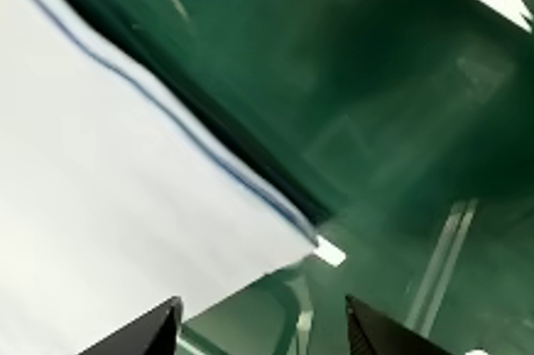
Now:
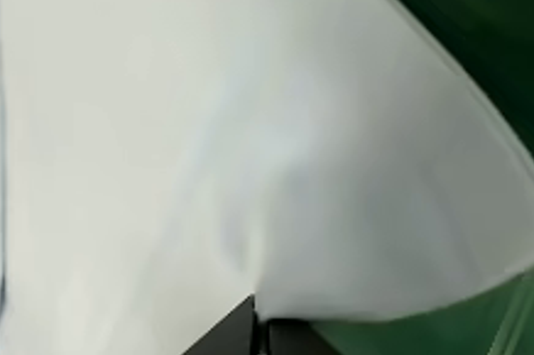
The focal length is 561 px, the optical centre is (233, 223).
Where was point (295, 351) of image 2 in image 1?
on the gripper
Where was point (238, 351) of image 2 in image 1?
on the gripper
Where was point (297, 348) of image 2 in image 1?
on the gripper
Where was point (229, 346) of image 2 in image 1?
on the gripper
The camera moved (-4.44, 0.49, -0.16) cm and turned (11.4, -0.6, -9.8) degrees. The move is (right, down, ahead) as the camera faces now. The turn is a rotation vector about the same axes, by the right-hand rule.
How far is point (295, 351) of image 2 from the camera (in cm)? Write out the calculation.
Same point in image 1: it moves with the camera, so can't triangulate
Estimated depth ≈ 15.0 cm
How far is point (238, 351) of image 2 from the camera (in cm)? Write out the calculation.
Same point in image 1: it moves with the camera, so can't triangulate
Estimated depth ≈ 15.1 cm
